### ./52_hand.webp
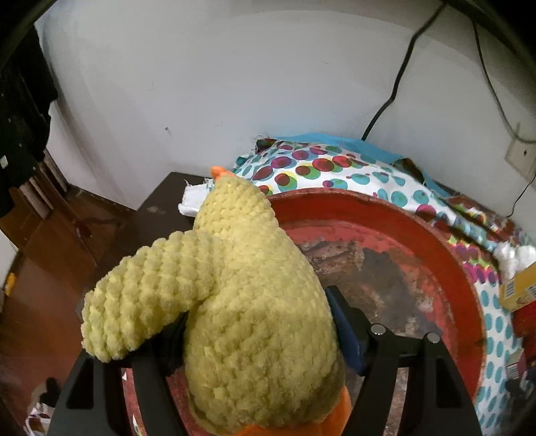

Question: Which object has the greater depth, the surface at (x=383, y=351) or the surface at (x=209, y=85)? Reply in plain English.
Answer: Depth comparison of the surface at (x=383, y=351) and the surface at (x=209, y=85): the farther is the surface at (x=209, y=85).

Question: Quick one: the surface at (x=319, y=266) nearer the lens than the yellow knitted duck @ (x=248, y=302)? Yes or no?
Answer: no

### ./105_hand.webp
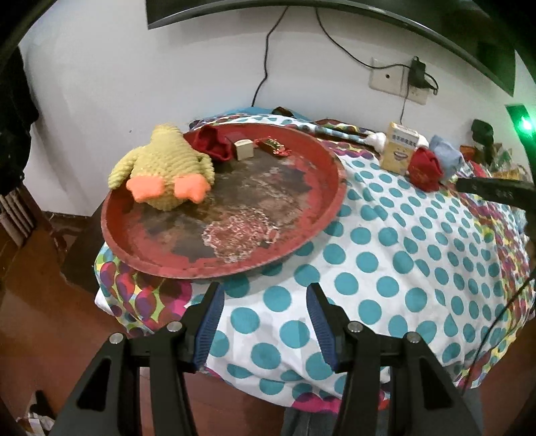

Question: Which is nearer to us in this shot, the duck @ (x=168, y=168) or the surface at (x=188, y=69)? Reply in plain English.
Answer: Of the duck @ (x=168, y=168) and the surface at (x=188, y=69), the one in front from the camera's view is the duck @ (x=168, y=168).

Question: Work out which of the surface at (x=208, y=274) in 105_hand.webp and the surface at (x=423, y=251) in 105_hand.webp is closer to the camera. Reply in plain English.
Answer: Between the surface at (x=208, y=274) in 105_hand.webp and the surface at (x=423, y=251) in 105_hand.webp, the lens is nearest to the surface at (x=208, y=274) in 105_hand.webp.

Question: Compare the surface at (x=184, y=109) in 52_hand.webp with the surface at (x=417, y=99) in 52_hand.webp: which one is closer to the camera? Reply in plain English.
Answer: The surface at (x=184, y=109) in 52_hand.webp and the surface at (x=417, y=99) in 52_hand.webp differ in depth, and the closer of them is the surface at (x=417, y=99) in 52_hand.webp.

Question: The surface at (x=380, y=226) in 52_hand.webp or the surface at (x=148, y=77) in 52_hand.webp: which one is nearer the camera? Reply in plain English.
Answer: From the camera's viewpoint, the closer of the surface at (x=380, y=226) in 52_hand.webp and the surface at (x=148, y=77) in 52_hand.webp is the surface at (x=380, y=226) in 52_hand.webp.

